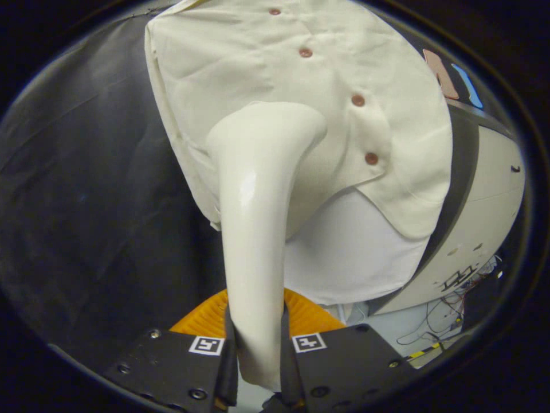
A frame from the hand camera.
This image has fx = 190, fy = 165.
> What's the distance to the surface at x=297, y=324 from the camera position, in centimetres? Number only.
8.2
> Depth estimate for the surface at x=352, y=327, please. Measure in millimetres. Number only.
66
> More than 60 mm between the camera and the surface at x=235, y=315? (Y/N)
Y
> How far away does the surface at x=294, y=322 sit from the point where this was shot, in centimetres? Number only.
8.4
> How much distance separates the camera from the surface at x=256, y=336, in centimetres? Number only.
8.0
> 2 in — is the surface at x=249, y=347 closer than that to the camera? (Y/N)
N
